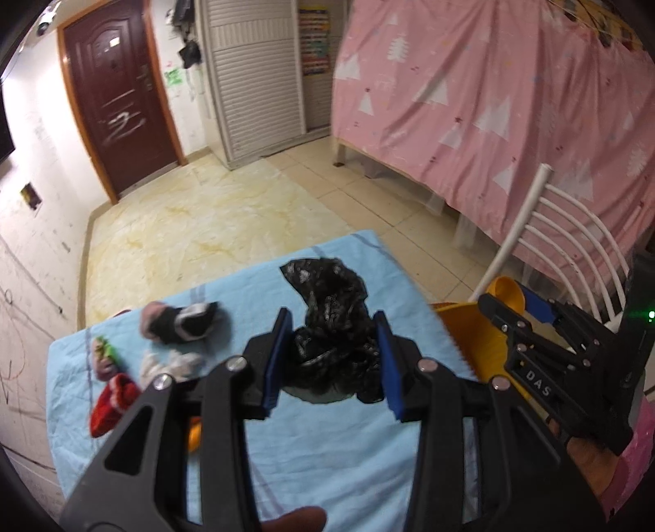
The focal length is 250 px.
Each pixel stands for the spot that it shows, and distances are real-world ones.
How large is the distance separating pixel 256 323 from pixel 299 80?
7.077 ft

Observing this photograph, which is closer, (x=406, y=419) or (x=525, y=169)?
(x=406, y=419)

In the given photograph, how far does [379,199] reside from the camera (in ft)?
5.293

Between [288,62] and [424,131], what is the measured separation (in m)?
1.283

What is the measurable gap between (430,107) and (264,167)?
4.462ft

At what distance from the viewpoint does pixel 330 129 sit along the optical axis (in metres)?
2.270

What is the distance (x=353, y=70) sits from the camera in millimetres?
1263

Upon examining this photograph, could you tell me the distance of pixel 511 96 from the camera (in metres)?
0.739

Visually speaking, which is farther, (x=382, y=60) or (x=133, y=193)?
(x=133, y=193)

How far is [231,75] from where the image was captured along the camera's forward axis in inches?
53.70

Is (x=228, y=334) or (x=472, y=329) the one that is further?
(x=472, y=329)

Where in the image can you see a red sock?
[110, 401]

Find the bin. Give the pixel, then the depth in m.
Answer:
(470, 339), 0.435 m

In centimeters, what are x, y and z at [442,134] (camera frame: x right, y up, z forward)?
(57.3, 63.9, 110.0)

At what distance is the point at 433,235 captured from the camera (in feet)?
4.570

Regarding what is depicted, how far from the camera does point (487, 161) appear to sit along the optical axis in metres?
0.970

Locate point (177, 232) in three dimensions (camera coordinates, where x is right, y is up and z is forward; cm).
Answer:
(-103.4, 17.6, 145.6)

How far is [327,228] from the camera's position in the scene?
4.714 feet

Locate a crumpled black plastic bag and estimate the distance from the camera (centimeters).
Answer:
(327, 310), 10.5 centimeters

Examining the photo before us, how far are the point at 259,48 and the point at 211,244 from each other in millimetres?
1489

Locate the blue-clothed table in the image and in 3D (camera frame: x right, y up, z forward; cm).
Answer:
[327,450], at (-0.3, -16.6, 17.2)
